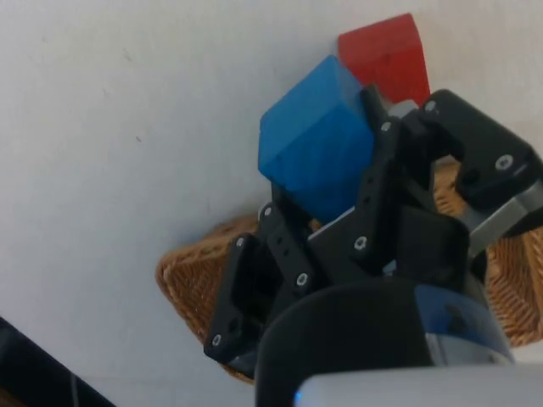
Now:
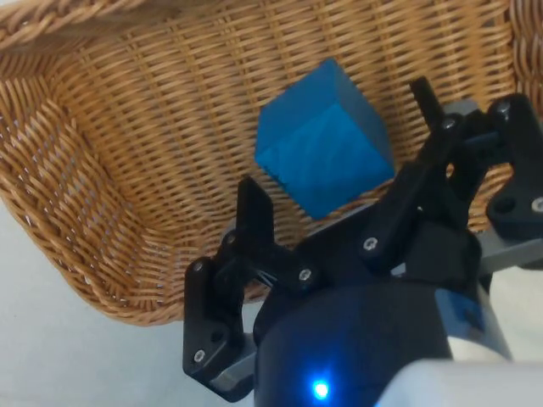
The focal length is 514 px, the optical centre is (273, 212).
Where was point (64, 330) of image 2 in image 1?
[197, 375]
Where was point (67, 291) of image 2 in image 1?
[202, 352]
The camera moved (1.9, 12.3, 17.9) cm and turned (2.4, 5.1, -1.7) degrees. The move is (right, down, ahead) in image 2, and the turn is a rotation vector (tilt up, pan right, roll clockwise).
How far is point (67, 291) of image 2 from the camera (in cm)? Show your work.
In image 1: (202, 352)
Lens distortion: small
With the camera's turn undone = (202, 352) rotated by (-2.4, -5.1, 1.7) degrees = (149, 375)
Shift in y = 375 - 291 = 84 px
Pixels from centre = 375 - 212 = 163 px
Depth = (focal length · move down - pixels from centre · move ahead) / shift = (514 · 12.3 - 163 · 17.9) / 84 = (6322.2 - 2917.7) / 84 = 3404.5 / 84 = 40.5 cm
